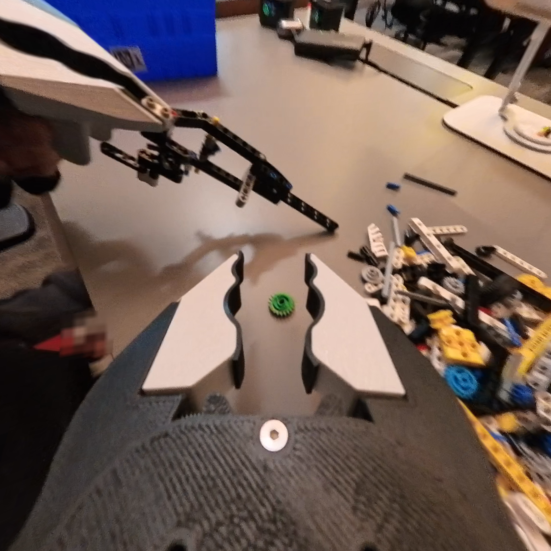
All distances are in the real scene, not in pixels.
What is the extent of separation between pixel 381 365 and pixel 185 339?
6.2cm

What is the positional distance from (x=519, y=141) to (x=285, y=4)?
0.54m

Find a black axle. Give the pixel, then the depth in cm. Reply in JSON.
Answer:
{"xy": [429, 184], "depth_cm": 28.1}

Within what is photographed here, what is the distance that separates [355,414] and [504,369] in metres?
0.16

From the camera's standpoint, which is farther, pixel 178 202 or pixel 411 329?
pixel 178 202

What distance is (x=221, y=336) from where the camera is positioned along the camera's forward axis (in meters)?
0.08

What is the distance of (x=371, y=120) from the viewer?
357mm

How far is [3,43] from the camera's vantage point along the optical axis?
0.11 m

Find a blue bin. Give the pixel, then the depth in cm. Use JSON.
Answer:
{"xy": [143, 32], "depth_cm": 32.8}

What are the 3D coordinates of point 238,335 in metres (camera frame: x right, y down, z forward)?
(-0.013, 0.020, 0.079)

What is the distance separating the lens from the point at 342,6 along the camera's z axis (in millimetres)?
493

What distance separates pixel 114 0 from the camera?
0.29m

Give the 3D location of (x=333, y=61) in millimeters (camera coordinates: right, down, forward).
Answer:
(117, -430, 465)

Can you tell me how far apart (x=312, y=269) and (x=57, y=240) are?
1.36 metres

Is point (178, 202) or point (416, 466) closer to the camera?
point (416, 466)

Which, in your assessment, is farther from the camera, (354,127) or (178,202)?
(354,127)

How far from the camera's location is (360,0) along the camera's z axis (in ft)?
9.22

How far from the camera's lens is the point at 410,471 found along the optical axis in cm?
4.5

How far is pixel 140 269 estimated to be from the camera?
204 millimetres

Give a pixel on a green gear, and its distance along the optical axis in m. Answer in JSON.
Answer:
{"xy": [281, 304], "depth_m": 0.192}
